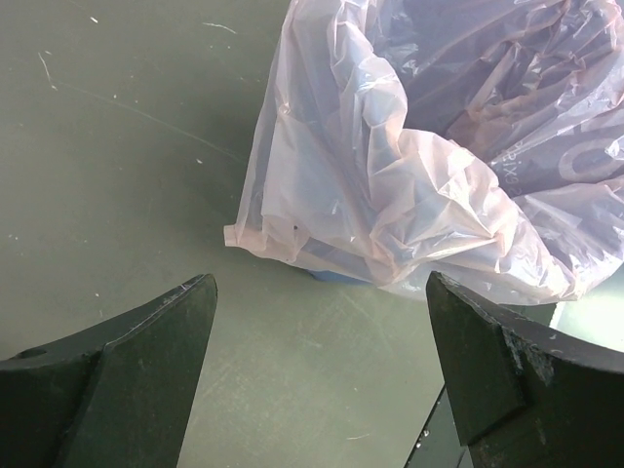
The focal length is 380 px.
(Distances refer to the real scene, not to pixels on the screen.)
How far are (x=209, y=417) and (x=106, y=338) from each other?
32.5 centimetres

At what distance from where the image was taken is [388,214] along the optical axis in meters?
0.17

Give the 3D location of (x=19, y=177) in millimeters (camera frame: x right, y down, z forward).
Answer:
(-273, -52, 345)

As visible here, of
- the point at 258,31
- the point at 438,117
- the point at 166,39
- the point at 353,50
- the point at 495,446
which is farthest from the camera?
the point at 258,31

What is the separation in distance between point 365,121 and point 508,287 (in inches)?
4.41

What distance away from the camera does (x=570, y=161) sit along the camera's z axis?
0.26 m

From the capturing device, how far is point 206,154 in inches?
16.54

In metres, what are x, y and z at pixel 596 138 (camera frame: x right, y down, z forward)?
(0.194, -0.067, 0.262)

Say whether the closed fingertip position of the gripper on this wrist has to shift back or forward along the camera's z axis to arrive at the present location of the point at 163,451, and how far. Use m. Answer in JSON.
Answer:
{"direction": "back", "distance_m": 0.047}

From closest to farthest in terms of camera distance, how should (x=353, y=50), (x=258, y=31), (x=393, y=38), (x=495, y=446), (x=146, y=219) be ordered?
(x=495, y=446), (x=353, y=50), (x=393, y=38), (x=146, y=219), (x=258, y=31)

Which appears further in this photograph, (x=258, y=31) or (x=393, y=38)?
(x=258, y=31)

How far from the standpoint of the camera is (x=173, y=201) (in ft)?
1.30

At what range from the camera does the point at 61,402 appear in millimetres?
63

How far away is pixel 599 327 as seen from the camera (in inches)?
24.24

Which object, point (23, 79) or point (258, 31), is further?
point (258, 31)

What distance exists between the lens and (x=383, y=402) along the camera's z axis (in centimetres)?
44.1

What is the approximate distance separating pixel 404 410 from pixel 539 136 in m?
0.34

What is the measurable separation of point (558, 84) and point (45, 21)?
480 mm

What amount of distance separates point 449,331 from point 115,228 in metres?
0.34

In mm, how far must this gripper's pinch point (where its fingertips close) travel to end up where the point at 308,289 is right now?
288

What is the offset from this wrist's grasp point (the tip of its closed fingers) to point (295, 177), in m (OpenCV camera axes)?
(-0.012, -0.048, 0.046)

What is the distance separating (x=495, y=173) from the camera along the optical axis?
29.1 cm

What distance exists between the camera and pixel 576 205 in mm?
253

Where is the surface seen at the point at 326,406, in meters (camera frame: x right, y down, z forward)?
(0.010, 0.187, 0.413)

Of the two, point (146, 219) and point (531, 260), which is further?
point (146, 219)

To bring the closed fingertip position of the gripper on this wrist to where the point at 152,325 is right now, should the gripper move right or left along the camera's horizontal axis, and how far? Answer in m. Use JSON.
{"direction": "left", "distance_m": 0.043}

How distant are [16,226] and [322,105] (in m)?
0.32
